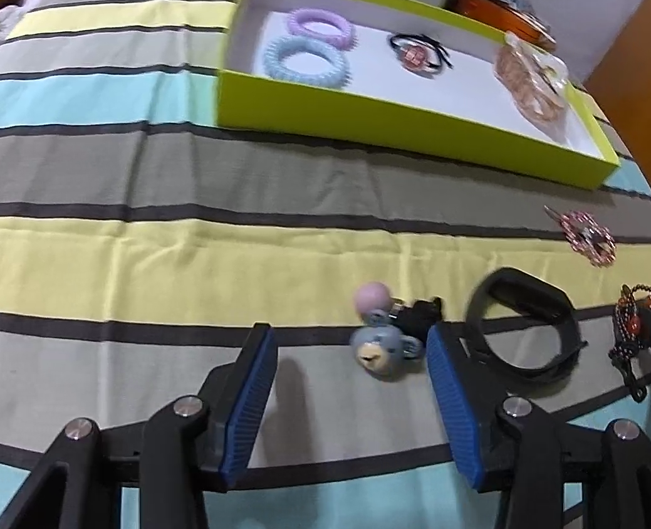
Tell me the distance from the viewpoint to pixel [35, 140]. A rough figure will do.
=> roughly 15 centimetres
Looking at this photo, what's the depth of pixel [403, 467]? A rough figure will do.
=> roughly 13 centimetres
Which is nearer in depth, pixel [304, 263] or pixel [348, 162]?
=> pixel [304, 263]
What is the distance between the camera and pixel [422, 281]? A rough figure will do.
=> roughly 17 centimetres
